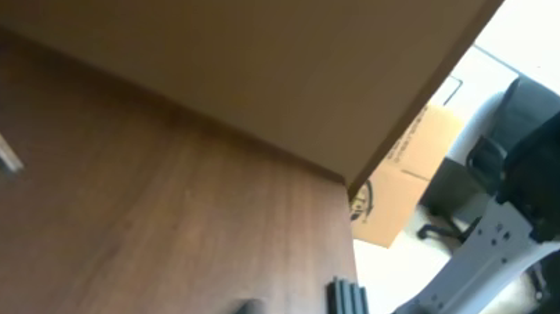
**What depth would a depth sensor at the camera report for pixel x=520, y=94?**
222.6 centimetres

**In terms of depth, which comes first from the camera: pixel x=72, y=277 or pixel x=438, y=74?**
pixel x=72, y=277

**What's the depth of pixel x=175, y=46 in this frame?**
90.3 centimetres

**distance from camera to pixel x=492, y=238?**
39.7 centimetres

